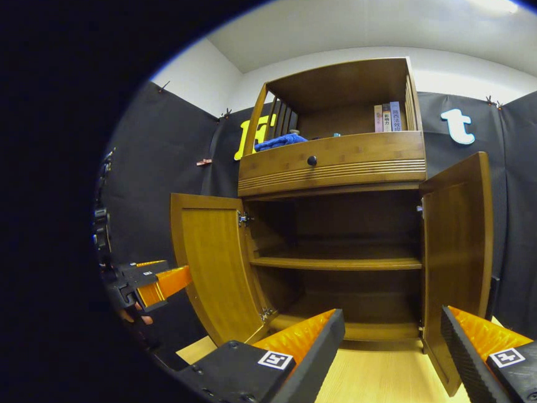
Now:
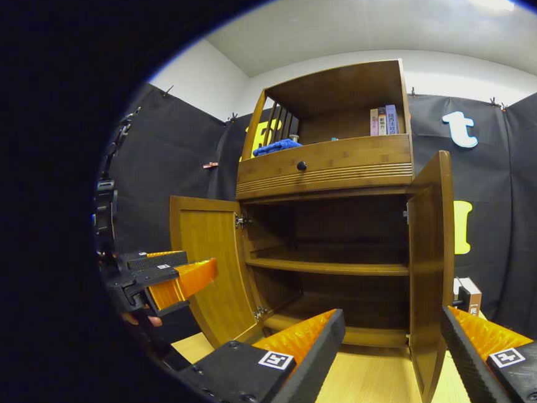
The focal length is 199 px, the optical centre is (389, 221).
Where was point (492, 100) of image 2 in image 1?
[489, 98]
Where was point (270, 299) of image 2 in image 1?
[274, 299]
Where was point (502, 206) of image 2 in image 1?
[499, 202]
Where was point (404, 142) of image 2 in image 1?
[417, 139]
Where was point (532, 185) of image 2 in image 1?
[528, 181]
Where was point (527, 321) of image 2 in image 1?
[527, 312]
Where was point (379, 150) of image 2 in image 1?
[392, 146]
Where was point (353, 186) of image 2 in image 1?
[367, 182]
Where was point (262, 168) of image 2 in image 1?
[267, 163]
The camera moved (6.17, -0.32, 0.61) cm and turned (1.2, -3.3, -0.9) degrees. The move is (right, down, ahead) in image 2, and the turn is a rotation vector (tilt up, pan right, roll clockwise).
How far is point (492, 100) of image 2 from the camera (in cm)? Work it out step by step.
In image 1: (489, 98)
Lens distortion: too large to triangulate
Estimated depth ≈ 98.0 cm
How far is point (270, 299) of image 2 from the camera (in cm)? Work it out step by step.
In image 1: (274, 299)
Lens distortion: too large to triangulate
Estimated depth ≈ 63.0 cm
